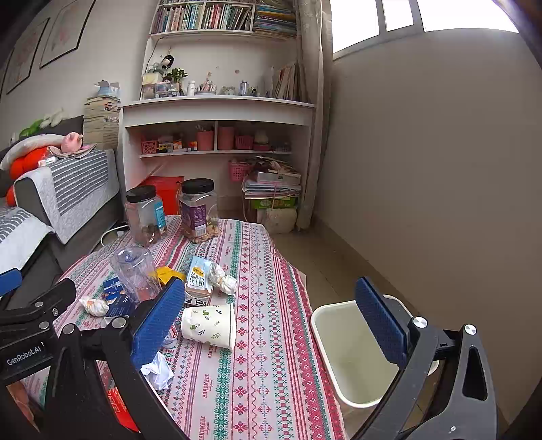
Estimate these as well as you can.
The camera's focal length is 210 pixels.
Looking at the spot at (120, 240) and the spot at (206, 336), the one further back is the spot at (120, 240).
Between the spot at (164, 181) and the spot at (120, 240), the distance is 26.7 inches.
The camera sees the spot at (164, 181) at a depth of 44.2 inches.
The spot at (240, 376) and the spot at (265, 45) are 66.1 inches apart.
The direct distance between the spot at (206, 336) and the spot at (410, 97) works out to 34.7 inches.
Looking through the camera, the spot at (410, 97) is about 20.4 inches away.
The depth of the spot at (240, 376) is 9.2 inches.
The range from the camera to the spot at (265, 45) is 42.5 inches.
